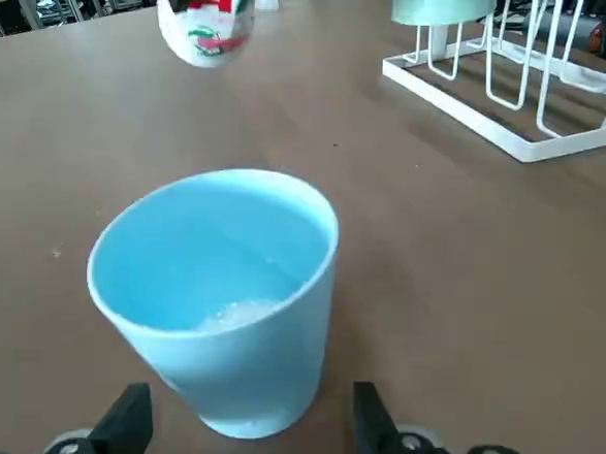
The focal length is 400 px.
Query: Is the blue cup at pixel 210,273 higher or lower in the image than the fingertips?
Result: Higher.
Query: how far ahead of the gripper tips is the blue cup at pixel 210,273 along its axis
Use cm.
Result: 1.8cm.
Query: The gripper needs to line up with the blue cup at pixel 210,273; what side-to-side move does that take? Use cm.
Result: 2.0cm left.
